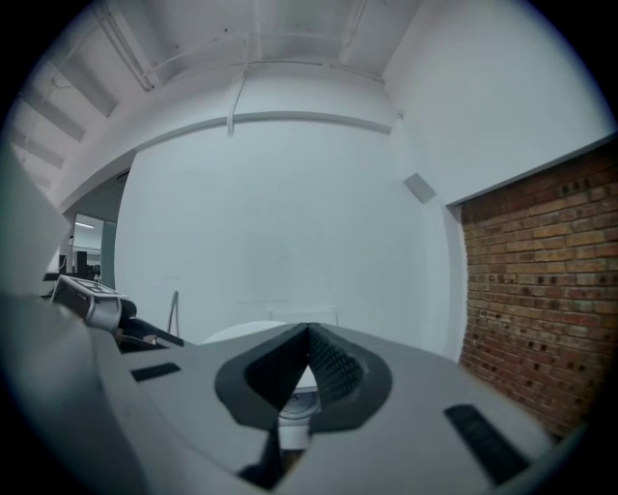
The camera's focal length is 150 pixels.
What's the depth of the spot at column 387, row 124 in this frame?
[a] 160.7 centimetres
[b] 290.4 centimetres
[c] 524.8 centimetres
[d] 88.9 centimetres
d
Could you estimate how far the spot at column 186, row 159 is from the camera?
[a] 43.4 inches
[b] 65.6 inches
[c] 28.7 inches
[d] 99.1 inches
c
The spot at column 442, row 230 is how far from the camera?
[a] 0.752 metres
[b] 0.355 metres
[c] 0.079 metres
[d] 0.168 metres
a
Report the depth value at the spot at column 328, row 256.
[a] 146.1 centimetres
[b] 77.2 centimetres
b
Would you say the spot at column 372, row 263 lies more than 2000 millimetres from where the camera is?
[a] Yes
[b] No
b
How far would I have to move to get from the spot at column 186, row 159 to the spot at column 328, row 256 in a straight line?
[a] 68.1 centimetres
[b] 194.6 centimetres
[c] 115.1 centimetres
c
